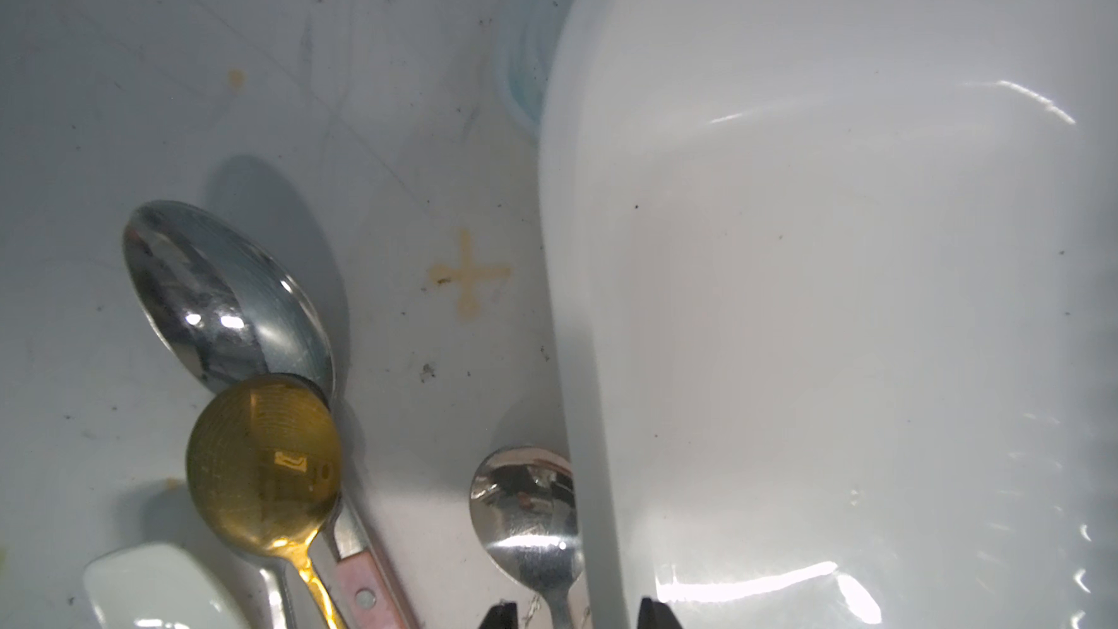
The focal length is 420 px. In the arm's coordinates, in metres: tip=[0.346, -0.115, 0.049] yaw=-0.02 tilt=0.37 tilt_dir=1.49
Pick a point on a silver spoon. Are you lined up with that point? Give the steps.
Silver spoon: at (521, 493)
Where the gripper would land: (579, 551)
Error right in the image ~ -0.014 m
Error up in the image ~ 0.017 m
Image right, in the arm's axes = (cos(yaw), sin(yaw)) = (cos(-0.02), sin(-0.02)) = (1.000, -0.020)
Image up, in the arm's axes = (-sin(yaw), cos(yaw)) = (0.020, 1.000)
Move = error right * image right + error up * image up = -0.014 * (1.000, -0.020) + 0.017 * (0.020, 1.000) = (-0.014, 0.017) m
Target = tip + move = (0.346, -0.115) + (-0.014, 0.017) = (0.332, -0.098) m
Distance to move = sqrt((-0.014)**2 + 0.017**2) = 0.022 m
Lined up (within 0.02 m)? 0.022 >= 0.02, so no
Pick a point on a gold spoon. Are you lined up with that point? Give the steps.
Gold spoon: at (264, 451)
Where the gripper would land: (579, 551)
Error right in the image ~ -0.086 m
Error up in the image ~ 0.025 m
Image right, in the arm's axes = (cos(yaw), sin(yaw)) = (cos(-0.02), sin(-0.02)) = (1.000, -0.020)
Image up, in the arm's axes = (-sin(yaw), cos(yaw)) = (0.020, 1.000)
Move = error right * image right + error up * image up = -0.086 * (1.000, -0.020) + 0.025 * (0.020, 1.000) = (-0.085, 0.027) m
Target = tip + move = (0.346, -0.115) + (-0.085, 0.027) = (0.261, -0.088) m
Distance to move = sqrt((-0.085)**2 + 0.027**2) = 0.089 m
Lined up (within 0.02 m)? 0.089 >= 0.02, so no
